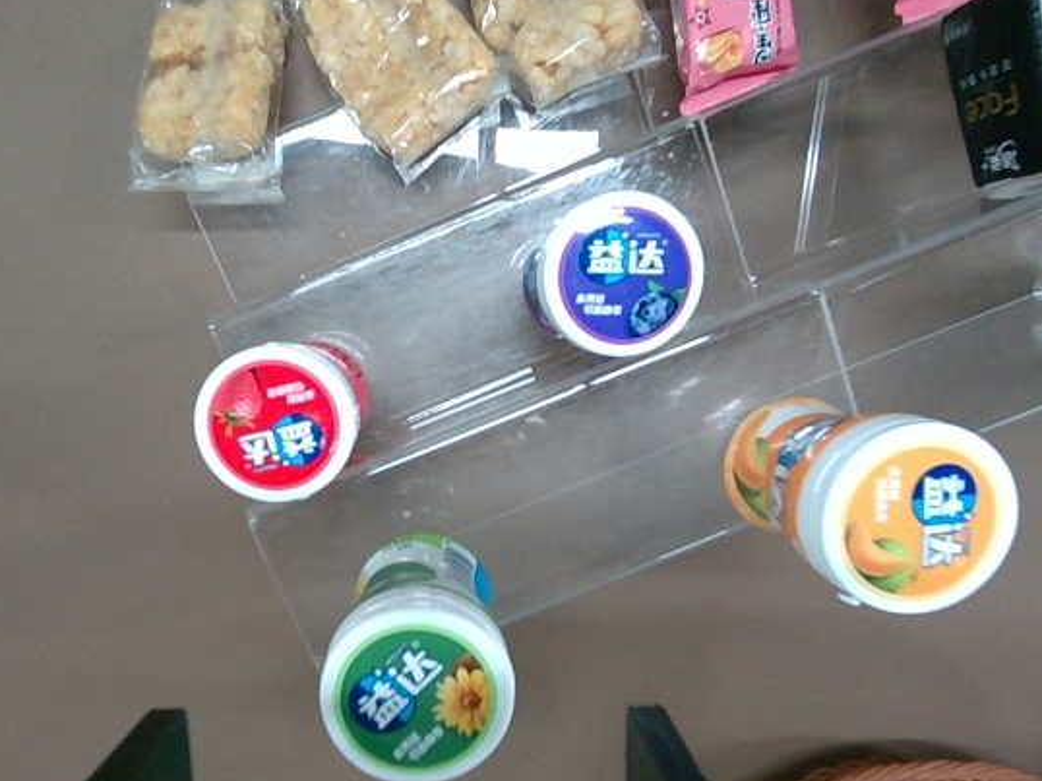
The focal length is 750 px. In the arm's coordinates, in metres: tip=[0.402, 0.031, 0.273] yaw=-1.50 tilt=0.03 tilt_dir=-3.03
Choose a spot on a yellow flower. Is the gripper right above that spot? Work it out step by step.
Yellow flower: pixel (463, 694)
Where the gripper would land: (426, 623)
Error right in the image ≈ 0.010 m
Error up in the image ≈ -0.020 m
Image right, in the arm's axes = (cos(yaw), sin(yaw)) = (cos(-1.50), sin(-1.50)) = (0.071, -0.997)
Image up, in the arm's axes = (-sin(yaw), cos(yaw)) = (0.997, 0.071)
Move = error right * image right + error up * image up = 0.010 * (0.071, -0.997) + (-0.020) * (0.997, 0.071) = (-0.019, -0.011) m
New position = tip + move = (0.402, 0.031) + (-0.019, -0.011) = (0.383, 0.020) m
Distance to move = sqrt((-0.019)^2 + (-0.011)^2) = 0.022 m
Lined up (within 0.02 m)? 0.022 >= 0.02, so no
